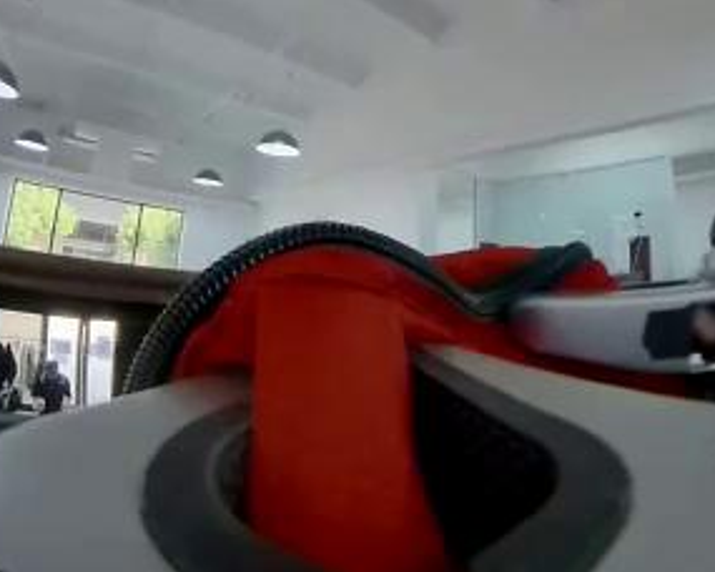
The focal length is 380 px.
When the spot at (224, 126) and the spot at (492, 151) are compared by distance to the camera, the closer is the spot at (492, 151).
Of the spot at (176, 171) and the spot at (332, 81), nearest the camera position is the spot at (332, 81).
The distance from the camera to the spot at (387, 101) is 420 centimetres.
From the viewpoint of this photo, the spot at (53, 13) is 287 centimetres away.
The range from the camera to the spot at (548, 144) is 292 centimetres.
